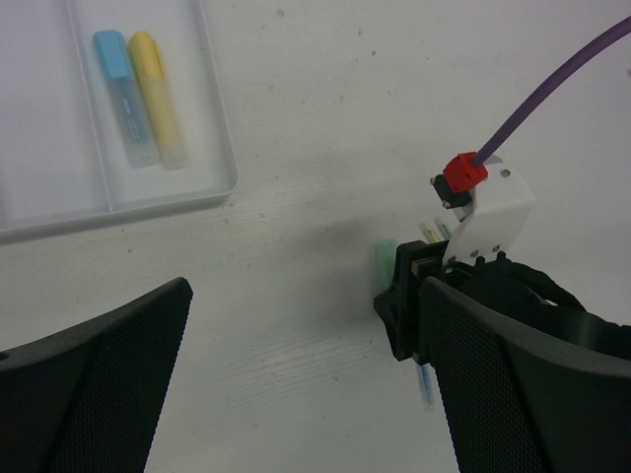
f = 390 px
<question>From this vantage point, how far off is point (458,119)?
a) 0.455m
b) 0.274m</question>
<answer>a) 0.455m</answer>
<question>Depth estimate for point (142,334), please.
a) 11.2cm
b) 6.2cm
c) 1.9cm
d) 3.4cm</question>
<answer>a) 11.2cm</answer>
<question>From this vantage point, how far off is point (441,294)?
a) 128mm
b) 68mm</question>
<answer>a) 128mm</answer>
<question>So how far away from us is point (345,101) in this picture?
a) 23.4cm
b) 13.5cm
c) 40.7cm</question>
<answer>c) 40.7cm</answer>
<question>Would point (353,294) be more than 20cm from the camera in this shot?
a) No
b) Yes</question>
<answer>b) Yes</answer>
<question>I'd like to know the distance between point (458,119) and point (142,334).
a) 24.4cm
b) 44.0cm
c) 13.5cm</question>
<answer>b) 44.0cm</answer>
